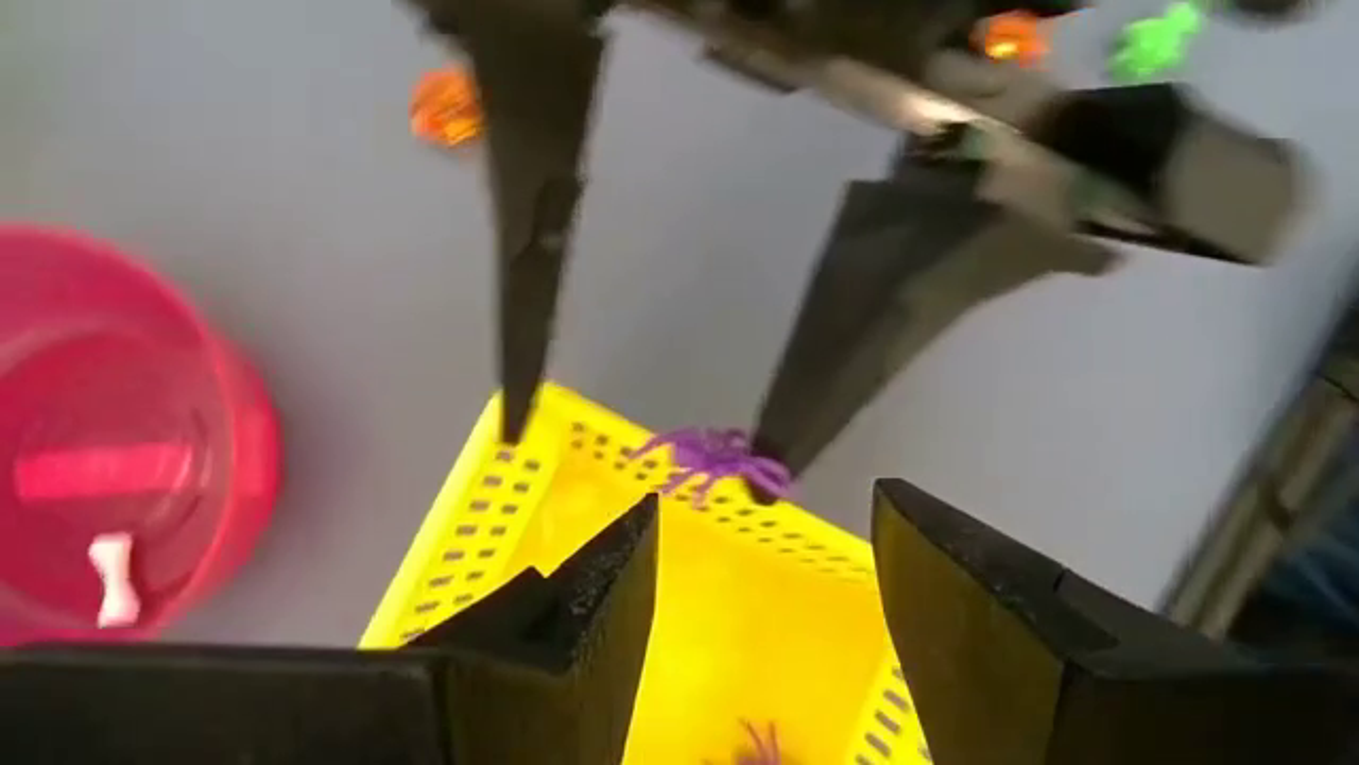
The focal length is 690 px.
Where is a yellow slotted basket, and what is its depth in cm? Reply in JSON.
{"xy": [771, 655], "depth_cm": 21.8}
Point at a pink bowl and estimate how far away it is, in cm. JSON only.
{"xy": [139, 423], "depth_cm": 20.8}
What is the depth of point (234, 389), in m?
0.18
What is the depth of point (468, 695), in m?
0.04
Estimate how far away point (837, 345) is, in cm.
13.7
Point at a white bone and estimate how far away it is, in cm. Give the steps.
Position in the image: (111, 549)
Endpoints: (108, 533), (120, 626)
Size in pixels = √((120 - 108)² + (626 - 533)²) = 94 px
Actual size ≈ 2.7 cm
Distance = focal length × actual size / size in pixels = 690 × 2.7 / 94 = 19.8 cm
